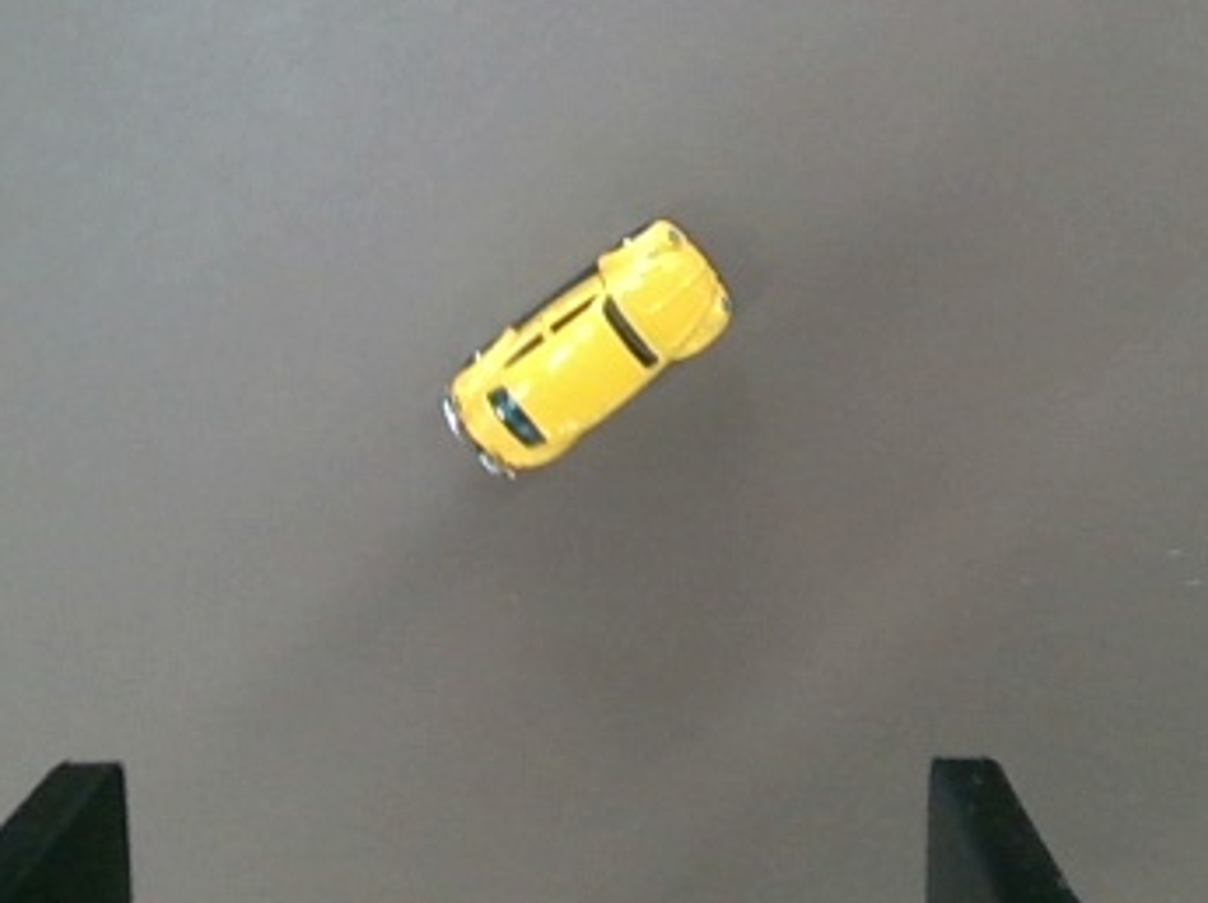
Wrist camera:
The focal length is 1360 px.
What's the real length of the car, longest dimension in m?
~0.109 metres.
